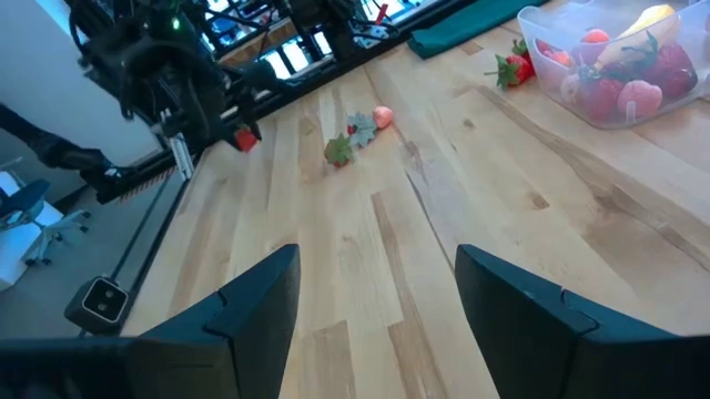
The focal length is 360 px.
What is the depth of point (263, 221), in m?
0.44
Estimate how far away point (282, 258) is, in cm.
9.3
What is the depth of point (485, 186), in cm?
31.4
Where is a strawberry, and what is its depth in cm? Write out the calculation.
Pixel: (514, 72)
Opposite edges: (496, 59), (522, 81)
Apparent size = √((522 - 496)² + (81 - 59)²) = 34 px
Actual size ≈ 3.9 cm
Depth = focal length × actual size / apparent size = 360 × 3.9 / 34 = 41.3 cm
